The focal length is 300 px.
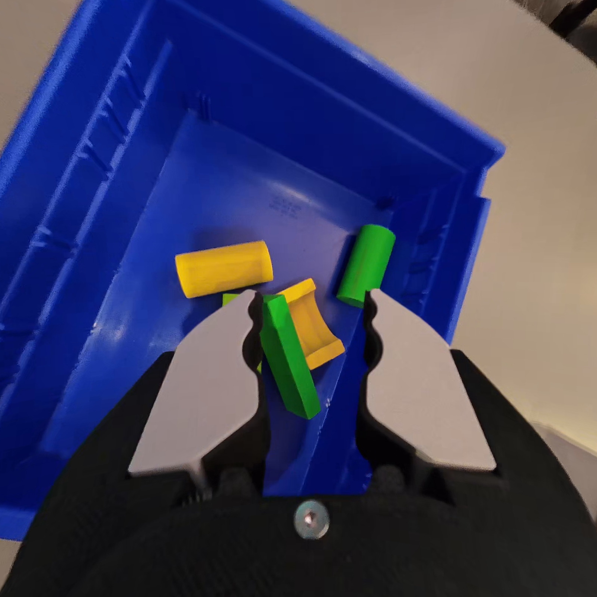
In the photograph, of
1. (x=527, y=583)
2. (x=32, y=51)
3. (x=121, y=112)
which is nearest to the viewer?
(x=527, y=583)

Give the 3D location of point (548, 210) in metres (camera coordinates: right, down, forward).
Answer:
(0.270, -0.094, 0.310)

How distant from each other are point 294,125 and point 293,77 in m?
0.036

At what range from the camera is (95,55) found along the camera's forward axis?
142 millimetres

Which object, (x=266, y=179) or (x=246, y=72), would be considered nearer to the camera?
(x=246, y=72)

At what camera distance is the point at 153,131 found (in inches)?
7.97

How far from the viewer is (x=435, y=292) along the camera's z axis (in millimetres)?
180

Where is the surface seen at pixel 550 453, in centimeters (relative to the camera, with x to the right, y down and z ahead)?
(5.4, 3.4, 6.0)

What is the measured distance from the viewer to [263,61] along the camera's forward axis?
17.8cm

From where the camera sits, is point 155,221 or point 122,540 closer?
point 122,540

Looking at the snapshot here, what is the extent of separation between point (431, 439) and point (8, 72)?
0.322 m

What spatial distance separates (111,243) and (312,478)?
220 mm

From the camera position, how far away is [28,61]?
21.9 centimetres

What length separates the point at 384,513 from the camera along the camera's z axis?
0.049m

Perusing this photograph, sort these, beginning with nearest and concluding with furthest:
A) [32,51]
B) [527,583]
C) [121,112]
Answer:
1. [527,583]
2. [121,112]
3. [32,51]

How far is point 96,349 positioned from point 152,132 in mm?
148

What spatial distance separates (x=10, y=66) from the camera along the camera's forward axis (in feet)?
0.712

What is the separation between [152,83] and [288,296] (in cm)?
14.8

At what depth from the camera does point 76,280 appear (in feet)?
0.591

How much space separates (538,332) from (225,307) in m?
0.336

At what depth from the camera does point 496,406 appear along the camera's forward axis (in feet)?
0.233

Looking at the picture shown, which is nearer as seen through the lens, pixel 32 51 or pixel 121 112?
pixel 121 112

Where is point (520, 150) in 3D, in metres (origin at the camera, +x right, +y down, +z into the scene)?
(0.235, -0.154, 0.307)
